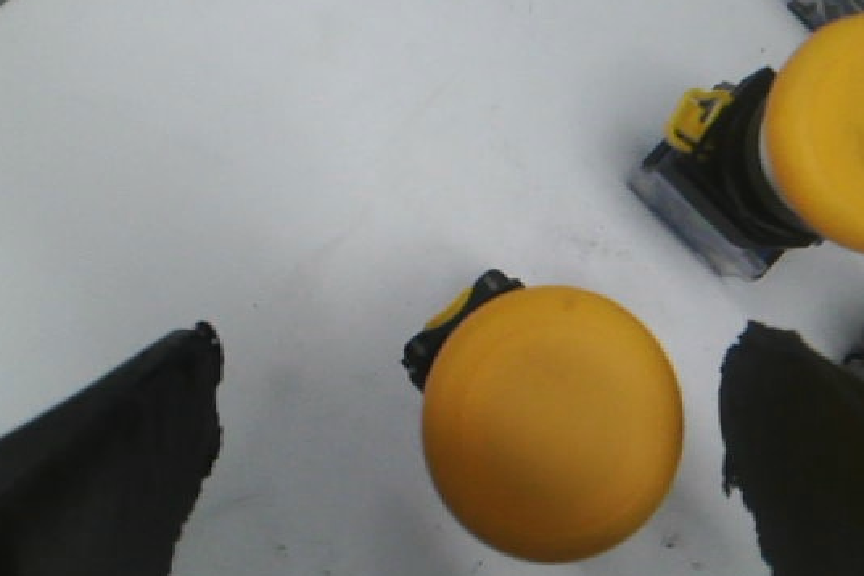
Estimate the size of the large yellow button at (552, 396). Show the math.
Real size ≈ 3.8 cm
Edge pixels: (552, 287), (552, 560)
Size in the image = 560 − 287 = 273 px
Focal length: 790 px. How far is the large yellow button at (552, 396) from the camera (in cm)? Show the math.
Distance from the camera = focal length × real size / size in the image = 790 × 3.8 / 273 = 11.0 cm
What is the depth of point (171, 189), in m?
0.18
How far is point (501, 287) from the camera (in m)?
0.16
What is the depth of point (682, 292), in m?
0.19
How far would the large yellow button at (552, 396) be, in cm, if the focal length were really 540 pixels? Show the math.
Distance from the camera = focal length × real size / size in the image = 540 × 3.8 / 273 = 7.5 cm
